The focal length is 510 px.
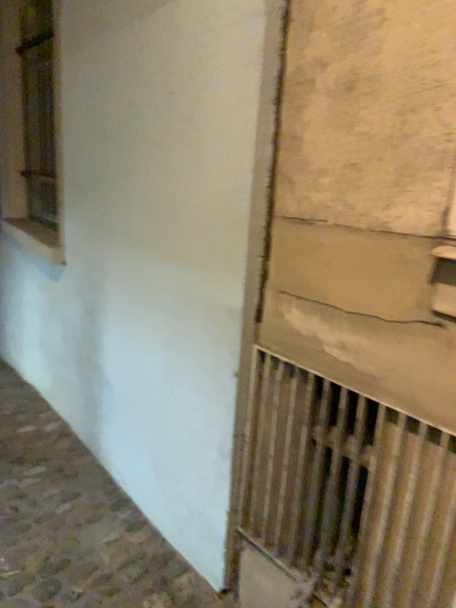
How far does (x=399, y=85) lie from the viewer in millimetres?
1044

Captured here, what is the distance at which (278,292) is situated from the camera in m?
1.39

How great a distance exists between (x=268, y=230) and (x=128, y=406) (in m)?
1.21

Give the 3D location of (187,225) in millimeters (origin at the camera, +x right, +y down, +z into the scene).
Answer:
(-128, -233, 1658)

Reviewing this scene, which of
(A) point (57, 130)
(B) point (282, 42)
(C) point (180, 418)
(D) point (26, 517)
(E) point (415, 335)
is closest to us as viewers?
(E) point (415, 335)

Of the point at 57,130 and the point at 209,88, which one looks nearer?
the point at 209,88

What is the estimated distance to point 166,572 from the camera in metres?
1.81

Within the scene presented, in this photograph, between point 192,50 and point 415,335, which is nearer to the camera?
point 415,335

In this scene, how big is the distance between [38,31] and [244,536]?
3273 mm

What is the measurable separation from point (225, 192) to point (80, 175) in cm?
137

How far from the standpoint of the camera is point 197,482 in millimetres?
1763

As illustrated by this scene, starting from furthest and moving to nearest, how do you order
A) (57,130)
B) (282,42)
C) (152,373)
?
1. (57,130)
2. (152,373)
3. (282,42)

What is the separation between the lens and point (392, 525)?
1186 millimetres

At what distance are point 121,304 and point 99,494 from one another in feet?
2.81

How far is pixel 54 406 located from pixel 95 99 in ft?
6.13

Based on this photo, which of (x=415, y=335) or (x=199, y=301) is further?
(x=199, y=301)

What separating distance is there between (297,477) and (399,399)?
445 mm

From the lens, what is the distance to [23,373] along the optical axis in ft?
12.4

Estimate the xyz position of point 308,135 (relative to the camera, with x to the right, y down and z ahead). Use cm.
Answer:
(20, -40, 125)

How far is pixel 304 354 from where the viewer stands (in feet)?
4.38

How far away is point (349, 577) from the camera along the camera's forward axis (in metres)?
1.34

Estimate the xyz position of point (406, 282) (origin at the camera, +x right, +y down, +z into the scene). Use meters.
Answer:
(0.38, -0.03, 1.09)

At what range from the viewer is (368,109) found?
43.6 inches
